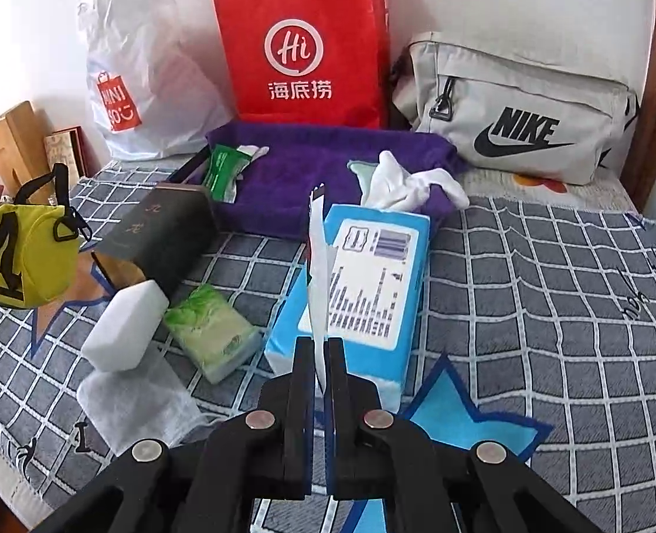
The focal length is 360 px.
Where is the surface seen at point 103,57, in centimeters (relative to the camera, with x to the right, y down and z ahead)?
(-33.2, -30.9, 39.3)

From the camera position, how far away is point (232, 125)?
532 mm

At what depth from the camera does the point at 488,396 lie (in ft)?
0.77

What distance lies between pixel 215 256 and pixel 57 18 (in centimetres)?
79.9

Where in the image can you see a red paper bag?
(305, 50)

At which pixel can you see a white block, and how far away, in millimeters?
[126,326], 241 millimeters

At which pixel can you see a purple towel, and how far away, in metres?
(311, 173), 0.463 metres

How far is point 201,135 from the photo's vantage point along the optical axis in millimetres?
524

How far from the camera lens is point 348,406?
8.6 cm

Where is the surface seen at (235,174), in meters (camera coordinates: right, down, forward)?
(-0.121, -0.120, 0.453)

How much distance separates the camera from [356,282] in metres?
0.25

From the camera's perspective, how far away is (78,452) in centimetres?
21.4

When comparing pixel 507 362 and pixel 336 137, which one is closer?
pixel 507 362

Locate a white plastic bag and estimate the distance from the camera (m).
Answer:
(135, 80), 0.415 m

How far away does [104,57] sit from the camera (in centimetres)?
39.2

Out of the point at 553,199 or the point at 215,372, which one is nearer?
the point at 215,372

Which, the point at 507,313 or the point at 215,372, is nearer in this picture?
the point at 215,372

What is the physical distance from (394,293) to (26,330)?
1.307 ft

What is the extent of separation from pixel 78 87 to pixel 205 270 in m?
0.73

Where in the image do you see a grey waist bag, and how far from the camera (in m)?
[516,115], 0.395 m

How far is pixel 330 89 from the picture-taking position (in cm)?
46.2

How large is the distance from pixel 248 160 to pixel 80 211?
28.4 centimetres

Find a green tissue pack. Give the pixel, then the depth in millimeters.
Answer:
(214, 332), 264 millimeters
